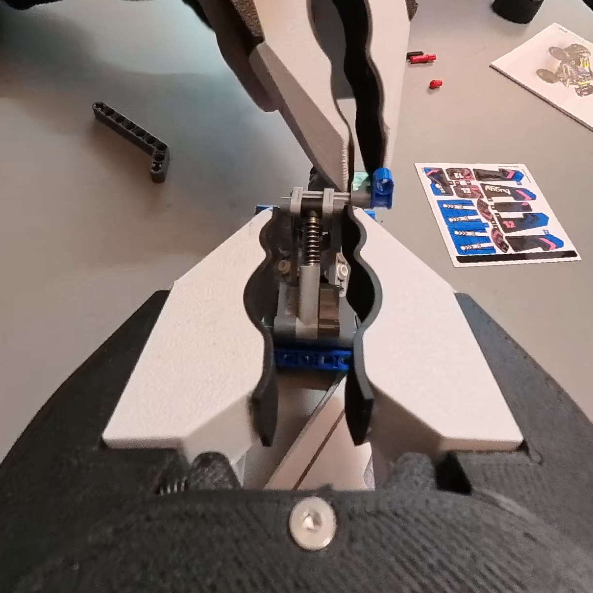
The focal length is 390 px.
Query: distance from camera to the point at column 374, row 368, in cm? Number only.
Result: 7.6
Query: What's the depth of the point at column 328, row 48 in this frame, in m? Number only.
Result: 0.161
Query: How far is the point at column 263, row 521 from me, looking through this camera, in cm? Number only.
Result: 5.4
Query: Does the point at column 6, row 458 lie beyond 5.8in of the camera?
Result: No.
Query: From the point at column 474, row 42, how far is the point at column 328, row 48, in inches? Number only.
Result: 10.1
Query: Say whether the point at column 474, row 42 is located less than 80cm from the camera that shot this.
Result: Yes.
